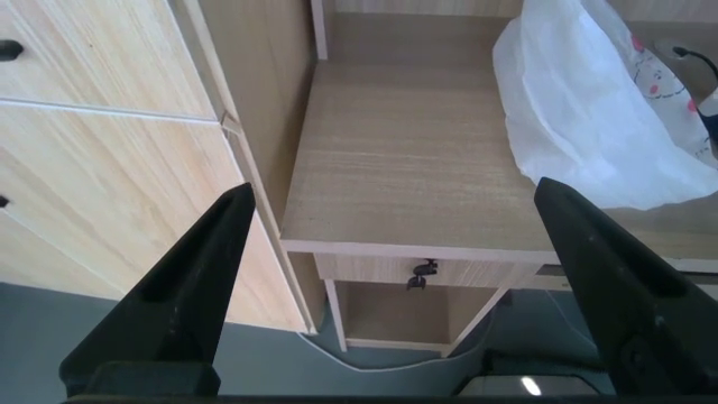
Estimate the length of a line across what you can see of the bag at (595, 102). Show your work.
Real span ≈ 21.4 cm
Edges: (506, 121), (681, 85)
Span in the image = √((681 - 506)² + (121 - 85)²) = 179 px
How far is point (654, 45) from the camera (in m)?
0.60
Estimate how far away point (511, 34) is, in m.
0.49
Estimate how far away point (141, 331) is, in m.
0.07
